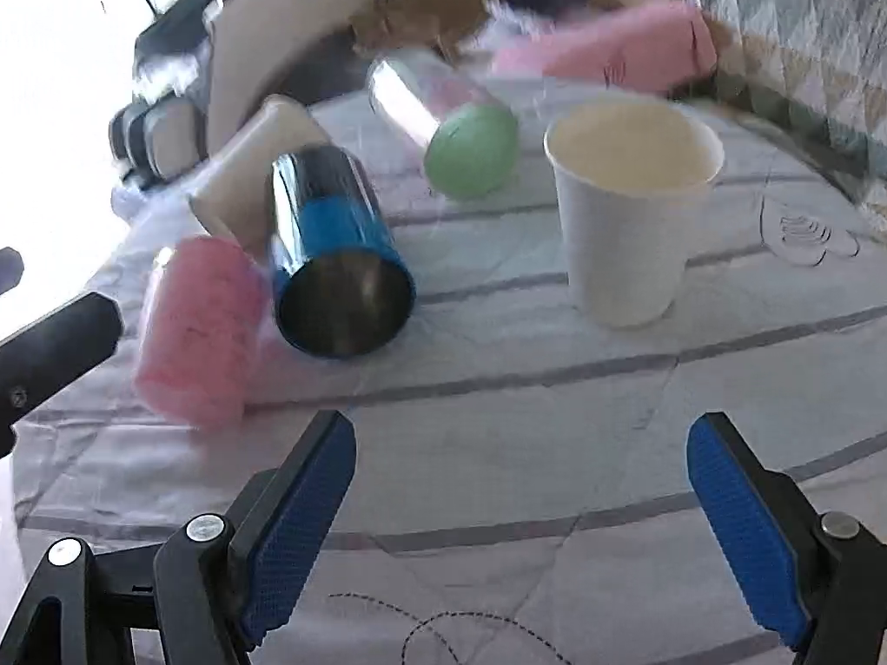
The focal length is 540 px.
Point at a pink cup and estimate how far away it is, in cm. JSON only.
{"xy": [207, 296], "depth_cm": 20.1}
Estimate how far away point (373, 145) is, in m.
0.393
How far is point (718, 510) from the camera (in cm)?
9.4
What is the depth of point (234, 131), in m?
1.489
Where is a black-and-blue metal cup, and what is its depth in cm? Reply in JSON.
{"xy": [342, 285], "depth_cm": 22.3}
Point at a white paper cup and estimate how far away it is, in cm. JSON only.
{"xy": [637, 167], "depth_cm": 21.6}
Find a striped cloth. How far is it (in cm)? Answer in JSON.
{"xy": [520, 626], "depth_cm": 15.1}
